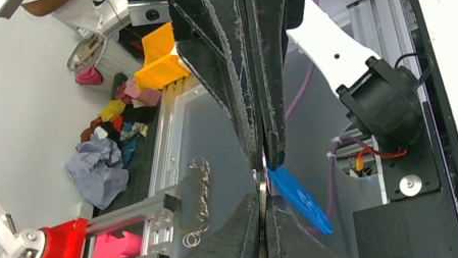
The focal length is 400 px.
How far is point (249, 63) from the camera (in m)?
0.129
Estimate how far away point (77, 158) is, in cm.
237.3
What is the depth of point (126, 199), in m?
2.380
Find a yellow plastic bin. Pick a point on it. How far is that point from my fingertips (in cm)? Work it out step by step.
Where the fingertips would meet: at (262, 202), depth ≈ 14.9 cm
Yellow plastic bin: at (162, 68), depth ≈ 94.1 cm
Ahead = object depth - fingertip depth = 94.1 - 14.9 = 79.2 cm
Right of the fingertips ≈ -24.9 cm
Down from the fingertips ≈ -21.3 cm
Total distance = √(ahead² + right² + down²) = √(79.2² + (-24.9)² + (-21.3)²) = 85.7 cm
